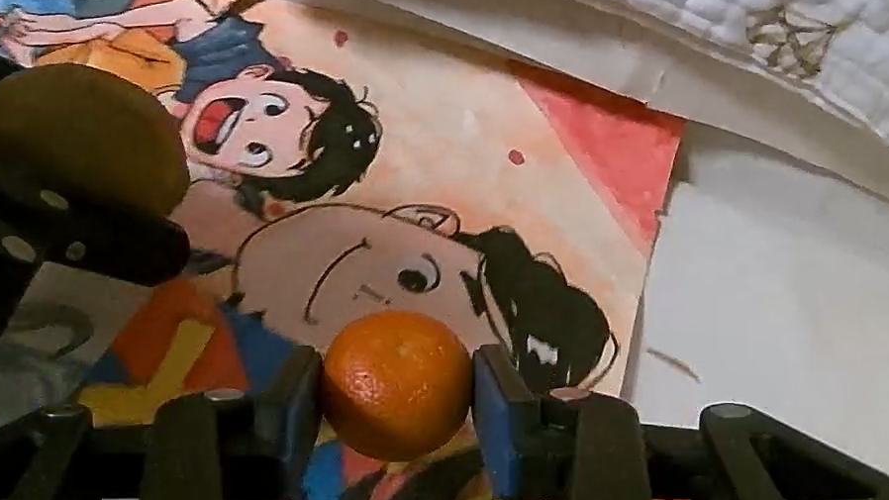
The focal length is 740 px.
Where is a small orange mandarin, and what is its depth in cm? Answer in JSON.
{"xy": [397, 380], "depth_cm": 13.5}
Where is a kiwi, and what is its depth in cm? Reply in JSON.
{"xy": [77, 134], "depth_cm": 17.2}
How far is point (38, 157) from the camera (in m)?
0.167
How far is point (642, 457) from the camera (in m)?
0.079
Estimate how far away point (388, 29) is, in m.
0.320
